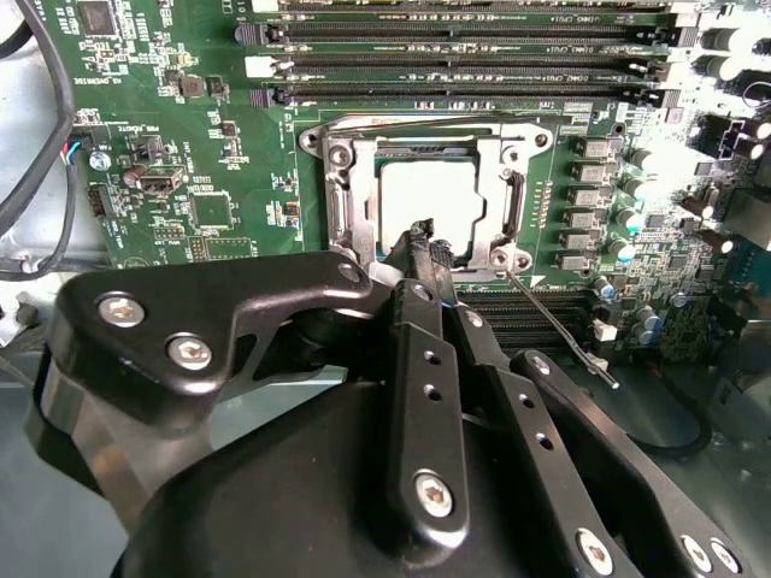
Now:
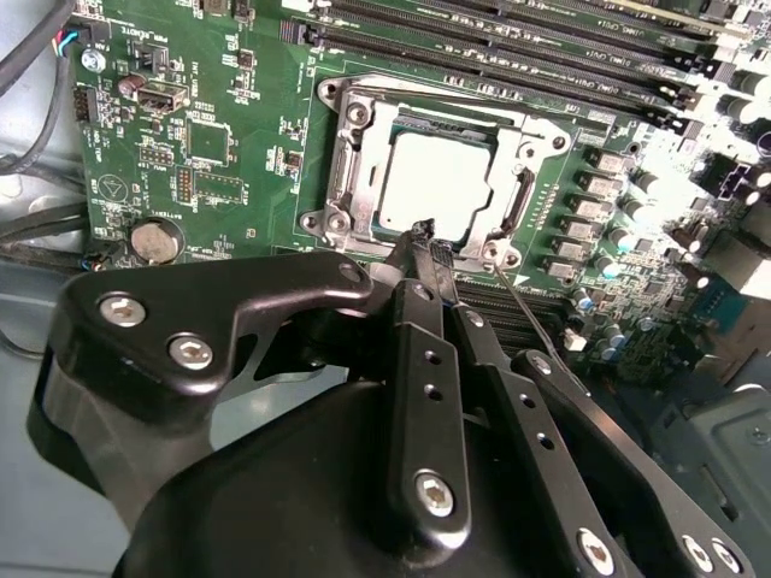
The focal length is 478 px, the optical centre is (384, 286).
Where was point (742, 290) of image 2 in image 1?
[768, 247]
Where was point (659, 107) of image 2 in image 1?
[634, 84]
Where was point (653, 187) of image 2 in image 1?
[647, 162]
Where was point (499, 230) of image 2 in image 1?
[502, 236]
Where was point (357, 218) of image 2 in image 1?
[361, 252]
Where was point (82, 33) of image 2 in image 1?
[84, 140]
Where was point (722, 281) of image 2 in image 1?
[746, 241]
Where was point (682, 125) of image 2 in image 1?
[659, 97]
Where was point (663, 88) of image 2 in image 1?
[632, 65]
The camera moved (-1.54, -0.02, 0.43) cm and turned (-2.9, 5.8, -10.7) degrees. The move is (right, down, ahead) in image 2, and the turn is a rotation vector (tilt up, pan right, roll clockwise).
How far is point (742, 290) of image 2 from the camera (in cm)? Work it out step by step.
Match in image 1: (768, 247)
Lens distortion: small
Without the rotation = (768, 247) rotated by (2.9, -5.8, 10.7) degrees = (698, 289)
Shift in x = 698 - 742 = -44 px
Pixels from centre = 698 - 384 = 314 px
Depth = (focal length * move right - pixels from centre * move ahead) / shift = (478 * (-1.54) - 314 * 0.43) / (-44) = (-736.12 - 135.02) / (-44) = -871.14 / (-44) = 19.8 cm
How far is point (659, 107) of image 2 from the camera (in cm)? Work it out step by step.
Match in image 1: (634, 84)
Lens distortion: small
Without the rotation = (634, 84) rotated by (2.9, -5.8, 10.7) degrees = (613, 110)
Shift in x = 613 - 659 = -46 px
Pixels from centre = 613 - 384 = 229 px
Depth = (focal length * move right - pixels from centre * move ahead) / shift = (478 * (-1.54) - 229 * 0.43) / (-46) = (-736.12 - 98.47) / (-46) = -834.59 / (-46) = 18.1 cm
